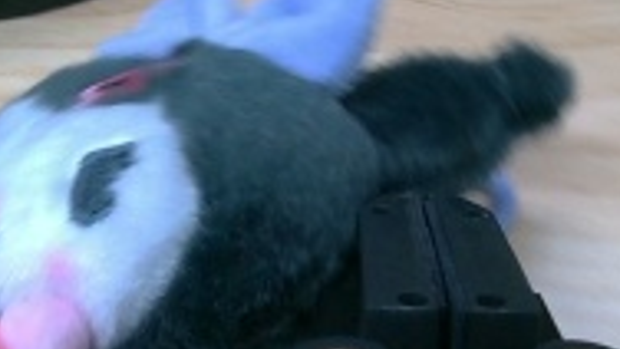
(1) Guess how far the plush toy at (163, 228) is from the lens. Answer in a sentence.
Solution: The estimated depth of the plush toy at (163, 228) from the camera is 3.7 inches.
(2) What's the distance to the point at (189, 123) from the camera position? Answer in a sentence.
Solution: From the lens, the point at (189, 123) is about 4.0 inches away.
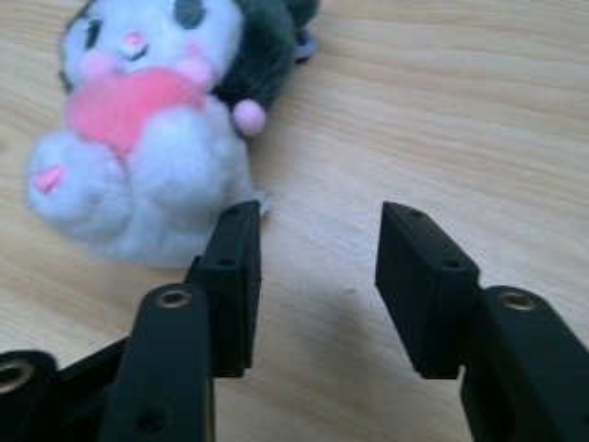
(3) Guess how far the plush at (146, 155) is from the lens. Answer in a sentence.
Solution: The estimated depth of the plush at (146, 155) from the camera is 3.3 inches.
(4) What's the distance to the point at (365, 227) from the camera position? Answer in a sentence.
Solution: From the lens, the point at (365, 227) is about 5.4 inches away.
